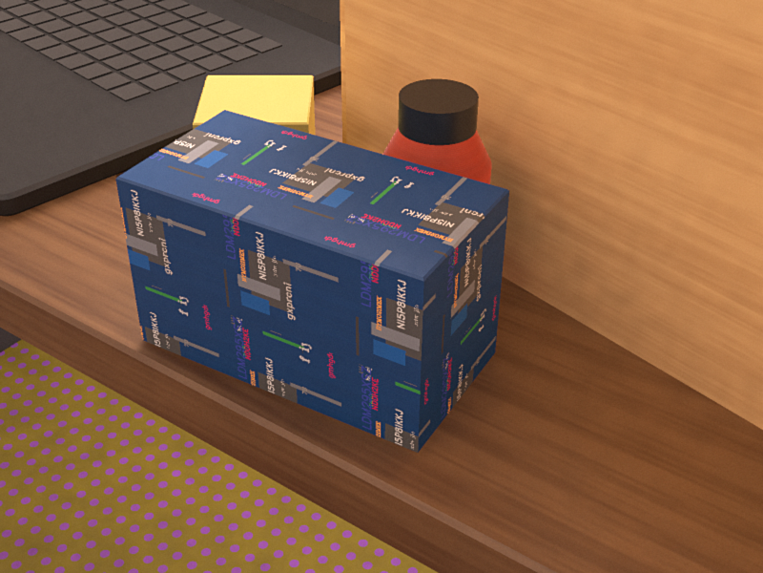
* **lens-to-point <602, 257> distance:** 0.40 m
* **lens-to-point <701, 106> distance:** 0.34 m
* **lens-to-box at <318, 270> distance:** 0.34 m
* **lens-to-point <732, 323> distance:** 0.37 m
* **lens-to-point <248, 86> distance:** 0.49 m
